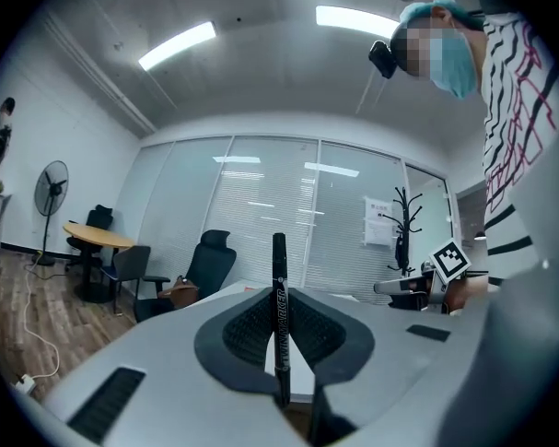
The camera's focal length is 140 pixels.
Camera-to-black marker at 280,288 range (centimeters)? Roughly is fine. Leave out the unit.
Answer: 10
Check which of the spot at 158,194 and the spot at 197,118 is farther from the camera.
Answer: spot at 197,118
Could you estimate how far the spot at 332,178 is from the camera (centimeters)? Roughly is fine. Leave out the unit.
Answer: 139
Is the spot at 352,182 out past 66 cm from the camera?
Answer: Yes.
Which is farther from the spot the photo was taken from, the spot at 164,195 or the spot at 363,243?
Answer: spot at 164,195
What's the camera depth reading for the spot at 206,187 (centimeters)? Roughly is fine. Leave out the unit.
Answer: 149
